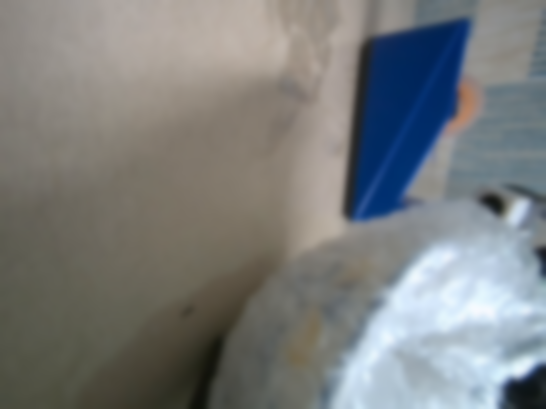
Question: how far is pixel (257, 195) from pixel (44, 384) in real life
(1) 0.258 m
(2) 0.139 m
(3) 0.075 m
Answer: 3

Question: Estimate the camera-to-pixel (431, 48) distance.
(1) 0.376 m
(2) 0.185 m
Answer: 2

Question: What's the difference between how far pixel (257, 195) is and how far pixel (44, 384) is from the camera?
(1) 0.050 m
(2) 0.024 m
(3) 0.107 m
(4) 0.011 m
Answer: 1

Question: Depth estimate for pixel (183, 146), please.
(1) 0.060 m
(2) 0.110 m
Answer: 1

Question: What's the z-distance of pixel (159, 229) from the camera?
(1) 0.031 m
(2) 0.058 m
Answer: 2

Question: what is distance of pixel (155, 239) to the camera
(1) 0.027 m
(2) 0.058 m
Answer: 2

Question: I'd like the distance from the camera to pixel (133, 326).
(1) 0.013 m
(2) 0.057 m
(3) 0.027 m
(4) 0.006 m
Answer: 2

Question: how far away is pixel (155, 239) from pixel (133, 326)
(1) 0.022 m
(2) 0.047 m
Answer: 1

